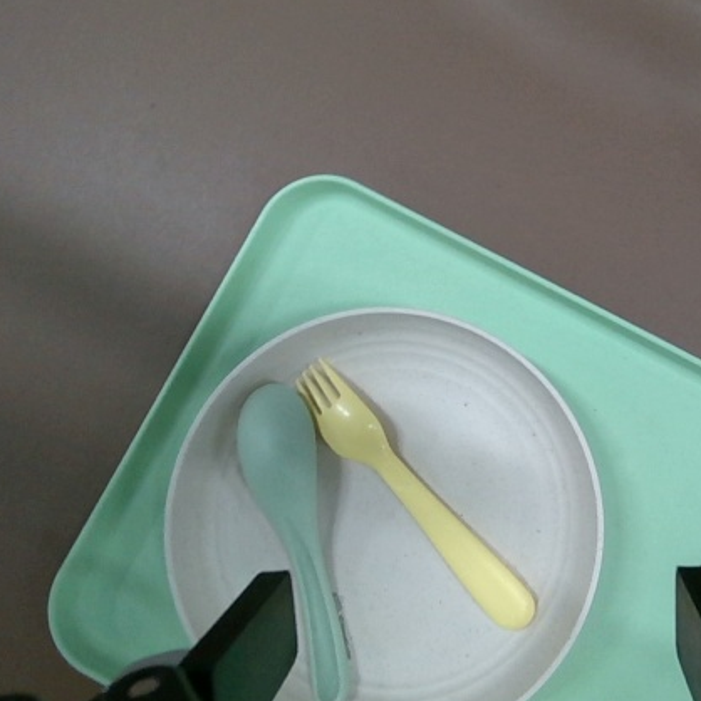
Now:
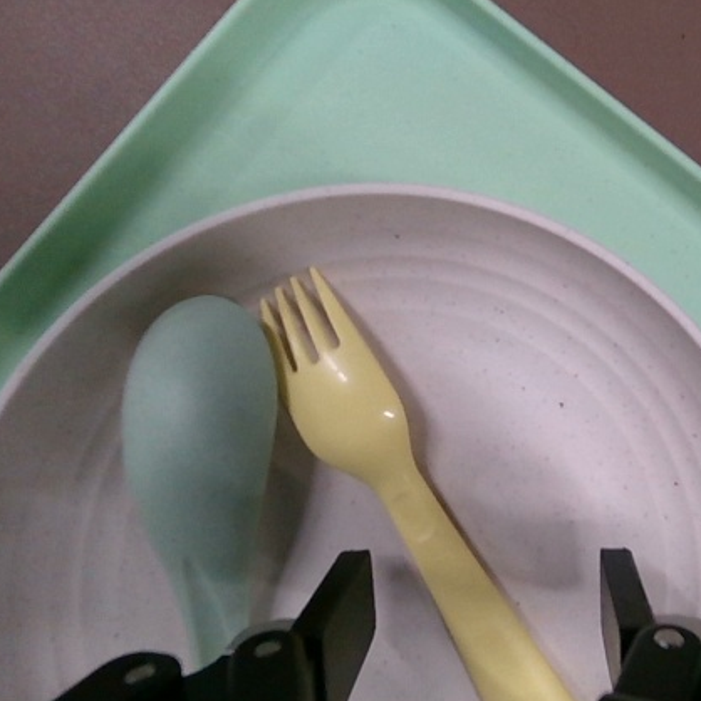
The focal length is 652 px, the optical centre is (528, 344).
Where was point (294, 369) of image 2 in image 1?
[319, 413]
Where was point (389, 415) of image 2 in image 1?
[373, 428]
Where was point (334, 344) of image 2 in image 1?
[338, 396]
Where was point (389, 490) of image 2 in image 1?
[381, 466]
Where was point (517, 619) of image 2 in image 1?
[462, 523]
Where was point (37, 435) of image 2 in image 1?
[198, 470]
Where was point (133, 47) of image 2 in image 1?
[200, 256]
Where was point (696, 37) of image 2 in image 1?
[506, 185]
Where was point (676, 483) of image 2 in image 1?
[535, 435]
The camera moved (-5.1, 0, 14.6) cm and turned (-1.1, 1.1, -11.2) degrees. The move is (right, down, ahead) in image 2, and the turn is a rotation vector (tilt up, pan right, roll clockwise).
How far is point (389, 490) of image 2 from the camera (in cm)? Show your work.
Match in image 1: (381, 466)
Lens distortion: small
With the camera's turn undone = (381, 466) rotated by (1.1, -1.1, 11.2) degrees = (349, 422)
Shift in y = 422 - 490 = -68 px
Pixels from centre = 422 - 344 = 78 px
Depth = (focal length · move down - pixels from centre · move ahead) / shift = (652 · 0 - 78 · 14.6) / (-68) = (0 - 1138.8) / (-68) = -1138.8 / (-68) = 16.7 cm
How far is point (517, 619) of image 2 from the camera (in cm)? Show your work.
Match in image 1: (462, 523)
Lens distortion: small
With the camera's turn undone = (462, 523) rotated by (1.1, -1.1, 11.2) degrees = (418, 493)
Shift in y = 493 - 619 = -126 px
Pixels from centre = 493 - 344 = 149 px
Depth = (focal length · move down - pixels from centre · move ahead) / shift = (652 · 0 - 149 · 14.6) / (-126) = (0 - 2175.4) / (-126) = -2175.4 / (-126) = 17.3 cm
